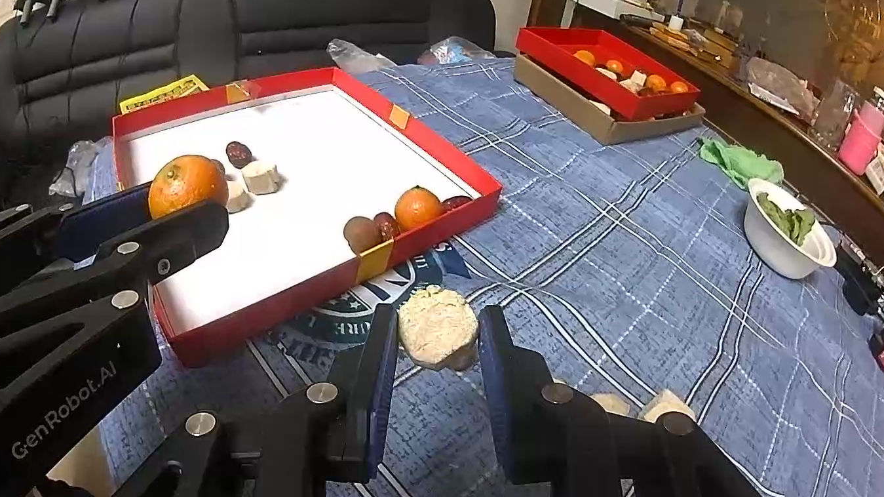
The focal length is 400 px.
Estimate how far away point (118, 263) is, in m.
0.08
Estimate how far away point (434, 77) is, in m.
0.53
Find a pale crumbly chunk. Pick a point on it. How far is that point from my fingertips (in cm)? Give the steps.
Where the fingertips would meet: at (438, 333), depth ≈ 12.9 cm
Pale crumbly chunk: at (438, 329), depth ≈ 11.3 cm
Forward = object depth − fingertip depth = 11.3 − 12.9 = -1.6 cm
Right of the fingertips ≈ 0.0 cm
Down from the fingertips ≈ -0.6 cm
Straight-line distance = √(forward² + right² + down²) = √((-1.6)² + 0.0² + (-0.6)²) = 1.7 cm
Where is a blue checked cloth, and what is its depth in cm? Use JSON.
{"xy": [638, 254], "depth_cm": 32.0}
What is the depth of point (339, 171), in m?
0.33
